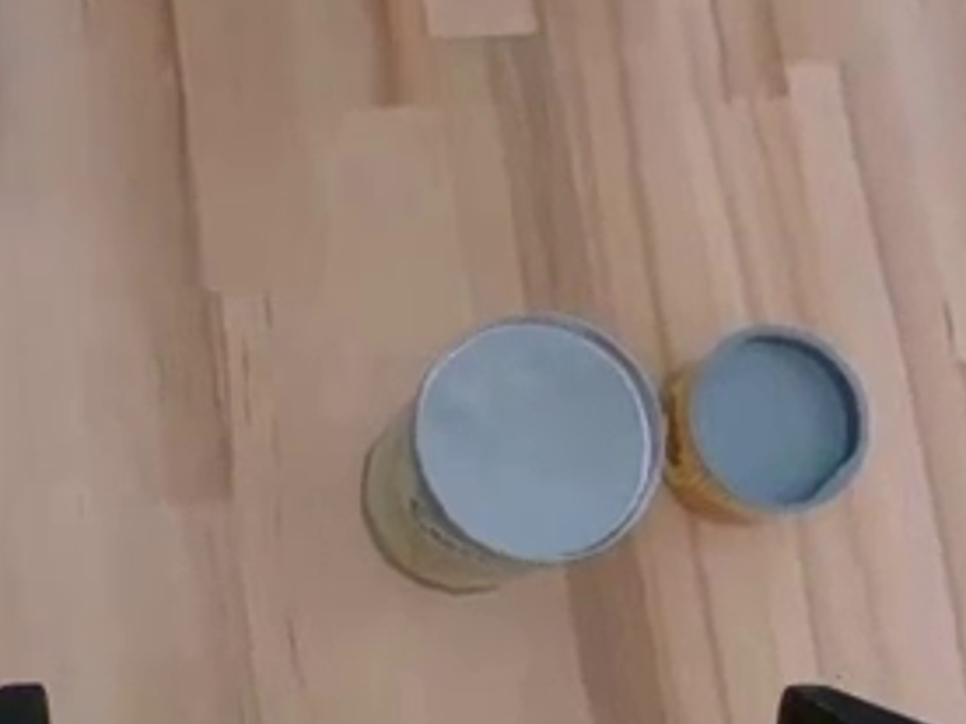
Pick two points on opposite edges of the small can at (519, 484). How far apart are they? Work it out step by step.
Physical size ~ 6.5 cm
Edges: (471, 338), (547, 567)
Size in pixels = sqrt((547 - 471)**2 + (567 - 338)**2) = 241 px
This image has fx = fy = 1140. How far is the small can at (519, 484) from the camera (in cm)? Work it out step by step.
Distance from the camera = focal length * physical size / size in pixels = 1140 * 6.5 / 241 = 30.7 cm
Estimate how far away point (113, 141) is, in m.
0.403
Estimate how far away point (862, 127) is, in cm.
44.1
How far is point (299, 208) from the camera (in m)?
0.408
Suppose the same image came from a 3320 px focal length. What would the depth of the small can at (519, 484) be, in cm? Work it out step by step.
Distance from the camera = focal length * physical size / size in pixels = 3320 * 6.5 / 241 = 89.5 cm
